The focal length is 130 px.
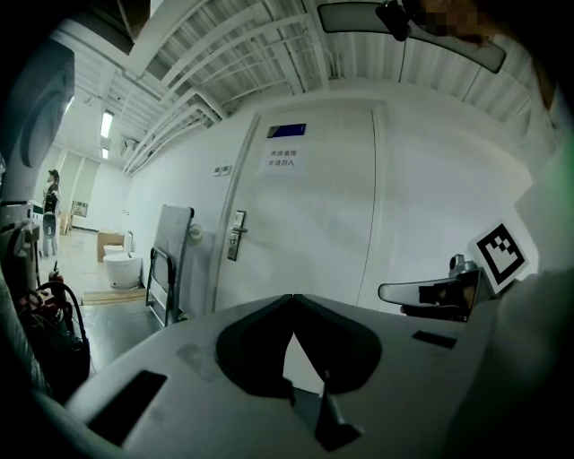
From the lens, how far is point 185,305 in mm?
1014

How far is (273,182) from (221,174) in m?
0.55

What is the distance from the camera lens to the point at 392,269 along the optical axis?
544 millimetres

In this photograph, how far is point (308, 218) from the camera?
0.72m

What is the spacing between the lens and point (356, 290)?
59.1cm

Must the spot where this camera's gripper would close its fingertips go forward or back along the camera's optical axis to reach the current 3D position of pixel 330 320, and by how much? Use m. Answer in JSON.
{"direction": "back", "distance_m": 0.046}

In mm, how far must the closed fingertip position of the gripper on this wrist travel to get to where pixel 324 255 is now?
588

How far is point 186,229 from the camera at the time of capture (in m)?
0.83

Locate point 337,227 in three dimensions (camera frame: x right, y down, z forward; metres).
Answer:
(0.246, -0.010, 0.667)

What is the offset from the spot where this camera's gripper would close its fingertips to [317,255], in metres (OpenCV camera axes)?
(0.139, 0.084, 0.567)

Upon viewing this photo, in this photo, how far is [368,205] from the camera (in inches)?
24.85

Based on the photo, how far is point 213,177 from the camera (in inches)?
42.45

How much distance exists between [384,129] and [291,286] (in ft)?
3.67

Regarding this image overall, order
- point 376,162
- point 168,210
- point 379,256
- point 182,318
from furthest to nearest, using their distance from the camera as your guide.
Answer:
1. point 168,210
2. point 182,318
3. point 376,162
4. point 379,256

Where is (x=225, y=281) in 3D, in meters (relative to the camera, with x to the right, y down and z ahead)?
(-0.431, 0.359, 0.838)

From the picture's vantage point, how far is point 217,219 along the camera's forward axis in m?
0.98

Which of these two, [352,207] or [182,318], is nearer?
[352,207]

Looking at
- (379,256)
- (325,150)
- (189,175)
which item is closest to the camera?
(379,256)

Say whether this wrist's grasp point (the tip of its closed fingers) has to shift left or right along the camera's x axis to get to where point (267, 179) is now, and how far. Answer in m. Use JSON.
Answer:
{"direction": "left", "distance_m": 0.146}

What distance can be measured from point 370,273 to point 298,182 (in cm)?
62.6

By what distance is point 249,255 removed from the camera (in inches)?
31.56

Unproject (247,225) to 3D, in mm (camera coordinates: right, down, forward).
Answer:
(-260, -24, 837)

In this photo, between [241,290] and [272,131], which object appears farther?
[272,131]

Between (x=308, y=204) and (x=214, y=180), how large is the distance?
34.72 inches

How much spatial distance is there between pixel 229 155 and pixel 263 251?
35.72 inches

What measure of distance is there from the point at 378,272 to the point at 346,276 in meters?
0.15
